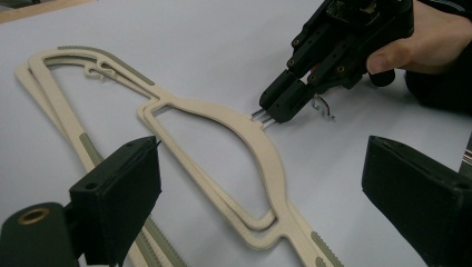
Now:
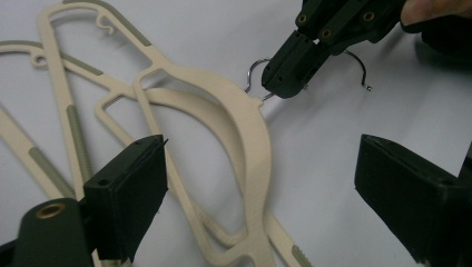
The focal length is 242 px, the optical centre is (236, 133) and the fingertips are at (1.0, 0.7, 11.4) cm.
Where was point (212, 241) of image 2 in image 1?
[244, 227]
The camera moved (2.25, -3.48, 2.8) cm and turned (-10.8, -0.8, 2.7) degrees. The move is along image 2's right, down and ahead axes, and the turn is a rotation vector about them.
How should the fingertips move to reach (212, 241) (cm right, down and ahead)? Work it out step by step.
In image 1: (244, 227)
Lens distortion: small
With the camera's turn undone = (244, 227) rotated by (10.8, 0.8, -2.7) degrees = (250, 177)
Shift in y = 177 − 241 = -64 px
Pixels from centre = 177 − 133 = 44 px
Depth = (focal length × move down − pixels from centre × move ahead) / shift = (242 × (-3.48) − 44 × 2.8) / (-64) = (-842.16 − 123.2) / (-64) = -965.36 / (-64) = 15.1 cm
Right of the camera = (x − centre x) × depth / focal length = (212 − 236) × 15.1 / 242 = -1.5 cm
Down from the camera = (y − centre y) × depth / focal length = (241 − 133) × 15.1 / 242 = 6.7 cm
Offset = (right, down, depth) − fingertips = (-1.5, 6.7, 15.1) − (1.0, 0.7, 11.4) = (-2.5, 6.0, 3.7) cm
If I closed now, would that point be between the fingertips? no
